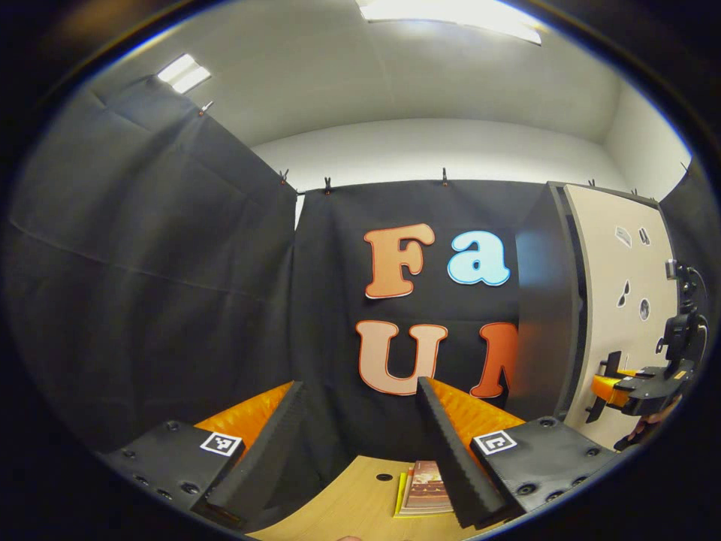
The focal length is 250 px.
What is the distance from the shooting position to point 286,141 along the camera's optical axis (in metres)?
2.298

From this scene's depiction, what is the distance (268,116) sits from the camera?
6.712 feet

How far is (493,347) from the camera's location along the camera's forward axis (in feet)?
2.162

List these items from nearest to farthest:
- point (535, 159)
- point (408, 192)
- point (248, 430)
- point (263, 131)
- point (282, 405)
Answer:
point (248, 430), point (282, 405), point (408, 192), point (535, 159), point (263, 131)

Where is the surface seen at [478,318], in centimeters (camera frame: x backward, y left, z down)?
(-72.1, -39.7, 18.1)

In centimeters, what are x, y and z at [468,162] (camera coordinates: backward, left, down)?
(-161.5, -87.0, -98.8)

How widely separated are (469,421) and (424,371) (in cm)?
73.6

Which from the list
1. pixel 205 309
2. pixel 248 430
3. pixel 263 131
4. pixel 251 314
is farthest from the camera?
pixel 263 131

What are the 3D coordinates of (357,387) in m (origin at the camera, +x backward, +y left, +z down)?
(-0.822, 0.012, 0.509)

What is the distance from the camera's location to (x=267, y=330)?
0.828 metres

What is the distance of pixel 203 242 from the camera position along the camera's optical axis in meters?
0.582

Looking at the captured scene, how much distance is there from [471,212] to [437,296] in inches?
16.86

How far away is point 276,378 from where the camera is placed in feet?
2.588

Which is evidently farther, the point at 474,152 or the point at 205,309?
the point at 474,152

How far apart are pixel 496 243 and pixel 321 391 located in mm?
947

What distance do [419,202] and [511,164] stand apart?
1.286 metres

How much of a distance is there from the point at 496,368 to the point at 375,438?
56.3cm

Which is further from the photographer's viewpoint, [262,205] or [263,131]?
[263,131]

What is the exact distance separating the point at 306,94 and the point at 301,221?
1874 mm

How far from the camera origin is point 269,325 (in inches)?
33.13

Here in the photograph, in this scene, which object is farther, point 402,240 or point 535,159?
point 535,159

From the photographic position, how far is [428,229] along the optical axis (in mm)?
912

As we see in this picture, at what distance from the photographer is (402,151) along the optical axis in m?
1.827
